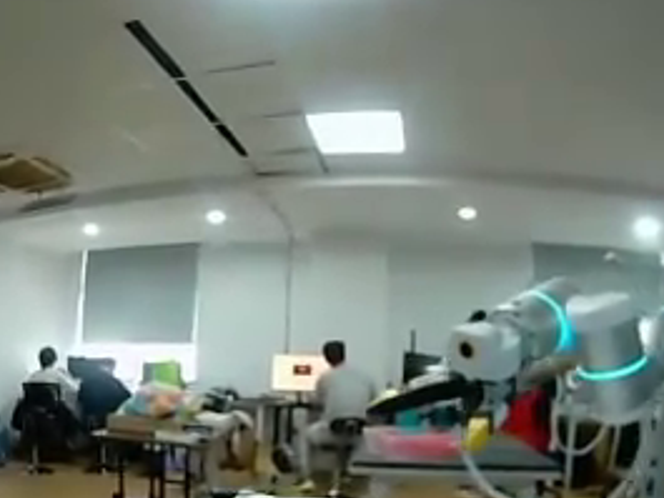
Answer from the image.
(1) Tell me if the spot at pixel column 28, row 156 is beyond 200 cm from the camera.
Solution: yes
(2) I'd like to know which is nearer the camera: the spot at pixel column 321, row 221 or the spot at pixel column 11, row 23. Answer in a sentence.
Solution: That's the spot at pixel column 11, row 23.
(3) the depth at the spot at pixel column 389, row 251? Answer in centimeters. Answer in a sentence.
Solution: I'd say 513 cm.
(4) How far is the spot at pixel column 48, row 176 from me, looking through this camera? Answer in centimeters. Answer in a sentence.
Solution: The depth is 394 cm.
(5) The spot at pixel column 98, row 133 and the spot at pixel column 452, row 8: which of them is farther from the lens? Answer in a sentence.
Solution: The spot at pixel column 98, row 133 is the more distant one.
(6) Distance between the spot at pixel column 321, row 221 and the spot at pixel column 48, row 176 please
Answer in centimeters. Tell me briefly.
Solution: Approximately 252 cm.
(7) Can you estimate how far the spot at pixel column 98, row 133 is from the spot at pixel column 11, row 23? Answer in centimeters. Answer in a sentence.
Solution: I get 138 cm.
